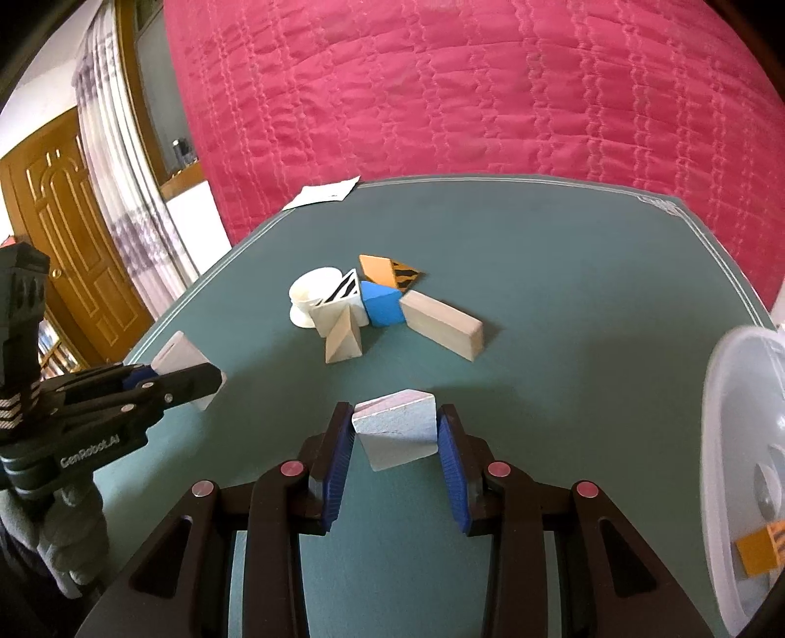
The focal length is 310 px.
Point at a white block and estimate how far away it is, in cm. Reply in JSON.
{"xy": [393, 426], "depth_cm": 10.8}
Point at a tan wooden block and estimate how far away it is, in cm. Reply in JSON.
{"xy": [456, 331], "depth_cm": 18.1}
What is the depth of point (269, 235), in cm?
45.9
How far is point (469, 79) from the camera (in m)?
0.38
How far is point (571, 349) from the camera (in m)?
0.18
